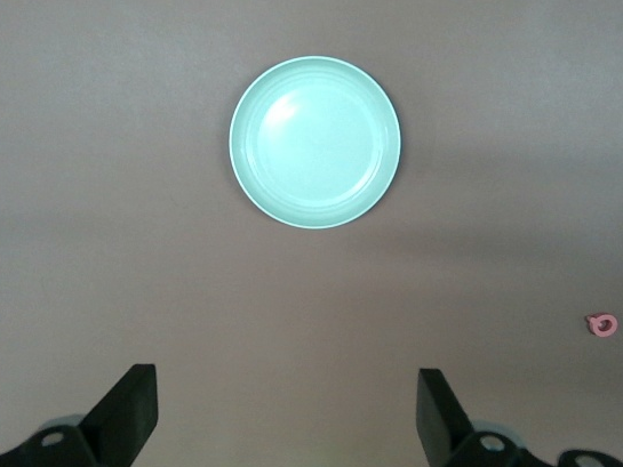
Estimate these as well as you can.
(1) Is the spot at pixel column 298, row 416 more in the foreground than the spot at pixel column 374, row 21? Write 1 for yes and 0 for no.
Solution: 0
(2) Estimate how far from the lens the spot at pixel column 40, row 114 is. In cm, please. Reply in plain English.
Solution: Seen from the camera, the spot at pixel column 40, row 114 lies at a depth of 53.6cm.
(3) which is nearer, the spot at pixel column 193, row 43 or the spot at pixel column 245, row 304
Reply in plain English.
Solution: Comparing the spot at pixel column 193, row 43 with the spot at pixel column 245, row 304, the nearer to the camera is the spot at pixel column 193, row 43.
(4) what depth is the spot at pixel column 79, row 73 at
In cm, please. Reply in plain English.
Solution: Measured from the camera, the spot at pixel column 79, row 73 is 52.2cm away.
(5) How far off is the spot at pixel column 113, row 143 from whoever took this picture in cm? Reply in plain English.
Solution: The scene depth at the spot at pixel column 113, row 143 is 54.3cm.
